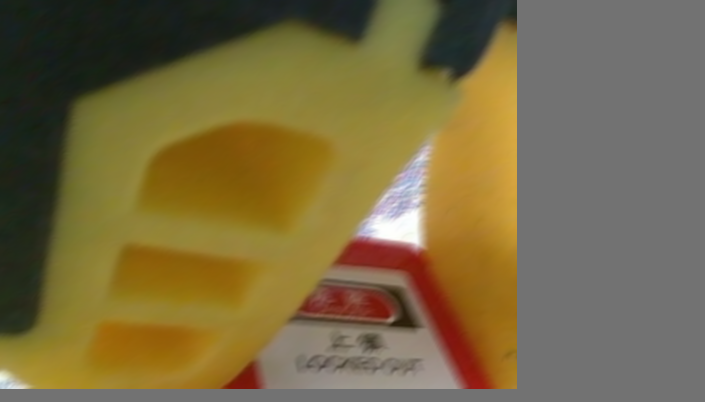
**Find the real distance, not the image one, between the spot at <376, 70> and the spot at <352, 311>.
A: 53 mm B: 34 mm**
A: 53 mm

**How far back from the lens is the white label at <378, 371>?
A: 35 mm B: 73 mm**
B: 73 mm

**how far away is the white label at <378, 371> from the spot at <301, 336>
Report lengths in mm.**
10 mm

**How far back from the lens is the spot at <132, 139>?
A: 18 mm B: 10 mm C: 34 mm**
C: 34 mm

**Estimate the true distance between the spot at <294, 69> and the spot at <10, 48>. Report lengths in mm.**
13 mm

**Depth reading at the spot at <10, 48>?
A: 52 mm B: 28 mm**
B: 28 mm

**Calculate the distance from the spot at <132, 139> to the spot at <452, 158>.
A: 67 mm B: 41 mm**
A: 67 mm

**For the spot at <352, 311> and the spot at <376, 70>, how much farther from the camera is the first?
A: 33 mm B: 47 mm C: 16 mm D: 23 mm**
B: 47 mm

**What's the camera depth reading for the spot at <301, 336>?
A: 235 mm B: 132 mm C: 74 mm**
C: 74 mm

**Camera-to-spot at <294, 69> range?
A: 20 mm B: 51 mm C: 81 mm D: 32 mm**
D: 32 mm

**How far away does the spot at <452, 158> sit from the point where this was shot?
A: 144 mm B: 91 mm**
B: 91 mm

